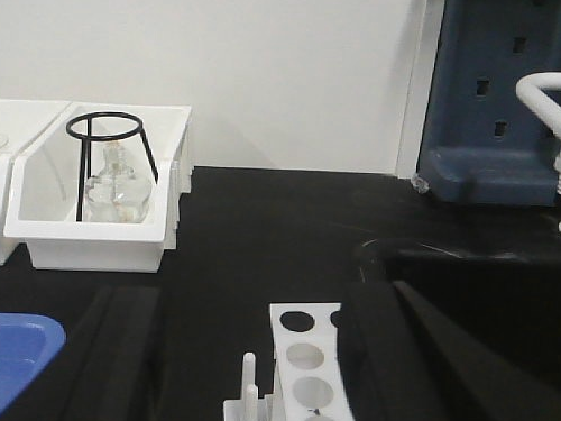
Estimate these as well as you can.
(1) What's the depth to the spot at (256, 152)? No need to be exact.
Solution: ~80 centimeters.
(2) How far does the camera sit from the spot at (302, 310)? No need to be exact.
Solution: ~39 centimeters.
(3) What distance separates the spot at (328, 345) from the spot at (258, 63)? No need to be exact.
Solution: ~47 centimeters.
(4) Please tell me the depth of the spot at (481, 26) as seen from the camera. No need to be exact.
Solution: ~68 centimeters.
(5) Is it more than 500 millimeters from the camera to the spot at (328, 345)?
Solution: No.
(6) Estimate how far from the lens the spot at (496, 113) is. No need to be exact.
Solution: ~74 centimeters.
